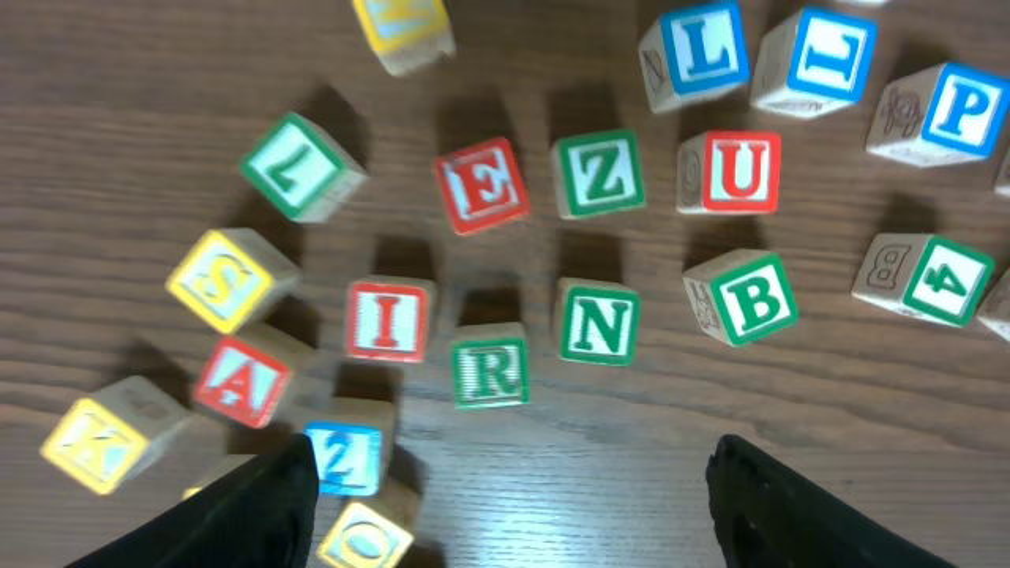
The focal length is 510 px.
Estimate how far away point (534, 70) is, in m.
0.218
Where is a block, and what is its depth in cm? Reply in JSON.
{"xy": [120, 425], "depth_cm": 19.9}
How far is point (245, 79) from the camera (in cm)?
21.5
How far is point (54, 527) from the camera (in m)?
0.234
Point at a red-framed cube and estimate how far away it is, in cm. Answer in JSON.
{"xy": [478, 174], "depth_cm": 19.2}
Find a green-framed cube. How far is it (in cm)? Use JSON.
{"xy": [300, 168], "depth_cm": 19.0}
